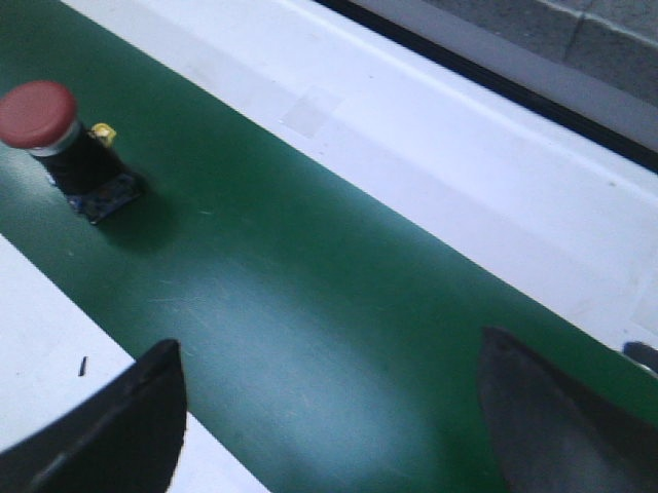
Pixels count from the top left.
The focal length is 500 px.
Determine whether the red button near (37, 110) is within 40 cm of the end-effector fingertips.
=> Yes
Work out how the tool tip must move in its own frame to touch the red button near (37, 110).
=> Left by 13.8 cm / up by 4.2 cm / forward by 14.3 cm
